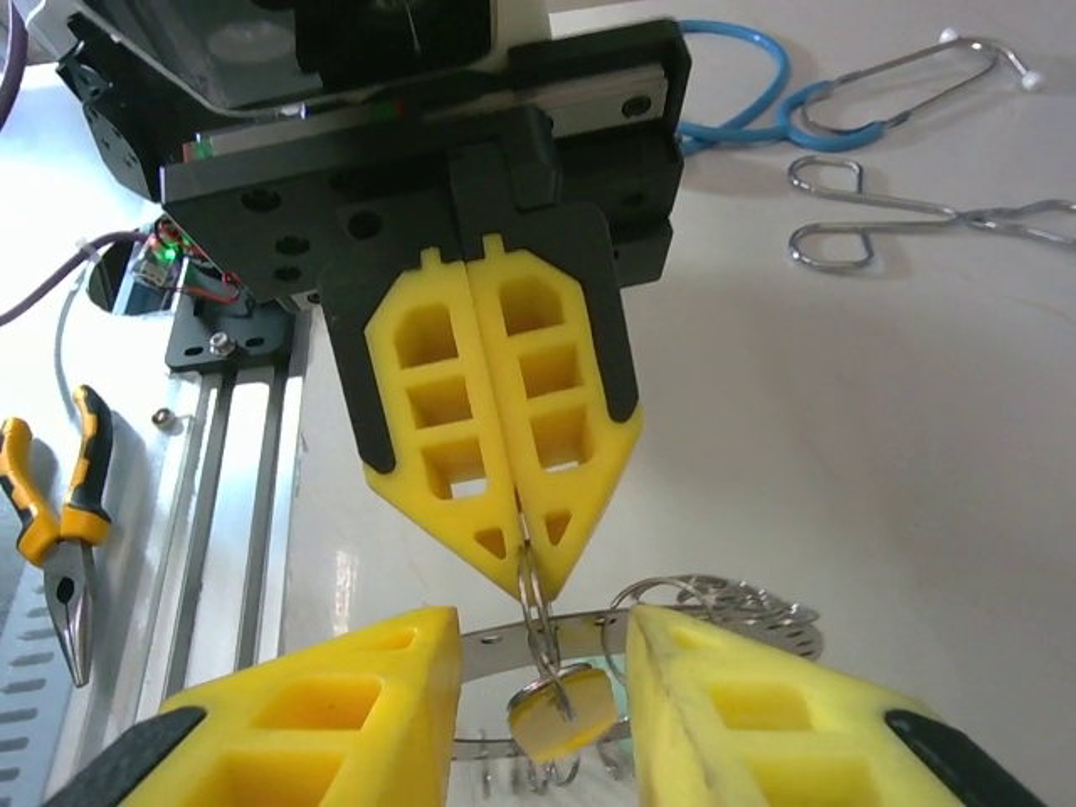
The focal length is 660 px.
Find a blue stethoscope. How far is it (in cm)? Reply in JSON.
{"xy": [696, 138], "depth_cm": 44.2}
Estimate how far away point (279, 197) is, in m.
0.122
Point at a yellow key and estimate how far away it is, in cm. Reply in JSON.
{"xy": [543, 732], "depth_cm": 11.3}
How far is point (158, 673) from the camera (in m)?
0.278
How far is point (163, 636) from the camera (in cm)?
28.7
